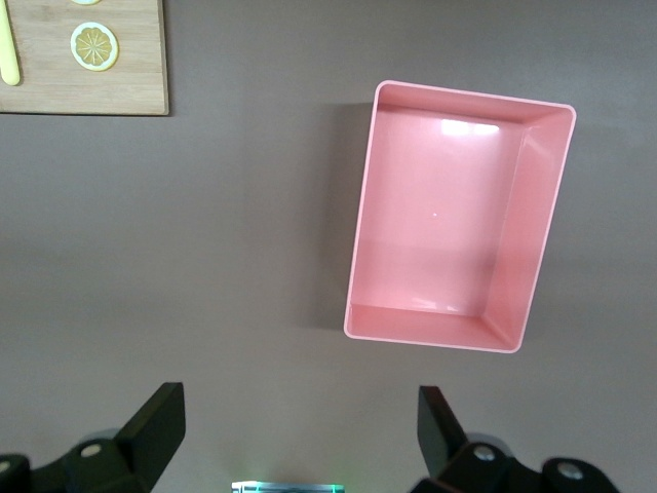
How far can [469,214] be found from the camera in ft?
1.938

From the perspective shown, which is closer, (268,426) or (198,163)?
(198,163)

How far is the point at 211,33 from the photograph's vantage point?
0.528 meters

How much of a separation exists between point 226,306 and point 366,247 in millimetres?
235

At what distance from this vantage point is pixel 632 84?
0.552 metres

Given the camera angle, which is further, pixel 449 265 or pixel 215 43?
pixel 449 265

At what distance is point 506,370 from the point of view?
64.7cm

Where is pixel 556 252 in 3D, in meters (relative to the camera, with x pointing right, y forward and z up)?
(0.346, 0.605, -0.006)

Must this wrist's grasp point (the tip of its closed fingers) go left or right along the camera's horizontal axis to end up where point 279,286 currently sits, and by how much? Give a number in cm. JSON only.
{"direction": "left", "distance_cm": 6.8}

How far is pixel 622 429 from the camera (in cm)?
67.5

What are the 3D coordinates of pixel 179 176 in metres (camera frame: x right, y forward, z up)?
(-0.218, 0.569, 0.103)

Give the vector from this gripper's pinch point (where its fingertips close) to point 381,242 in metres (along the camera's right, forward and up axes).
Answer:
(0.086, 0.433, 0.068)

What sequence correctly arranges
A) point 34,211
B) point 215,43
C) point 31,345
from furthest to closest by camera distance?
1. point 31,345
2. point 34,211
3. point 215,43

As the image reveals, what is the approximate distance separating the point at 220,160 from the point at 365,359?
14.93 inches

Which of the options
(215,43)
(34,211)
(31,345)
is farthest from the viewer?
(31,345)

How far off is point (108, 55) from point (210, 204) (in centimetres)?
23.4

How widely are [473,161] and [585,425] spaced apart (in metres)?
0.496

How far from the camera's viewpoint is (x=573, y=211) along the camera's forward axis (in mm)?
592

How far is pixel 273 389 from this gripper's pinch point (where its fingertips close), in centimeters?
52.0

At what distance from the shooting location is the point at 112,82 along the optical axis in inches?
20.90

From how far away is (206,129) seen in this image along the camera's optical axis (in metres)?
0.556

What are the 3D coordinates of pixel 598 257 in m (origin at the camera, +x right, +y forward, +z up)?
(0.413, 0.608, -0.014)

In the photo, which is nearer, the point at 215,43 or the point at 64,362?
the point at 215,43

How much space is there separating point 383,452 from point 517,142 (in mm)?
545

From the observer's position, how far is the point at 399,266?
0.606 m

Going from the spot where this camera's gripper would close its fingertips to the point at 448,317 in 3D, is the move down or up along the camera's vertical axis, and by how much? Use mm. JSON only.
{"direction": "down", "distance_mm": 48}

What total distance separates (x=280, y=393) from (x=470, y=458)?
0.590m
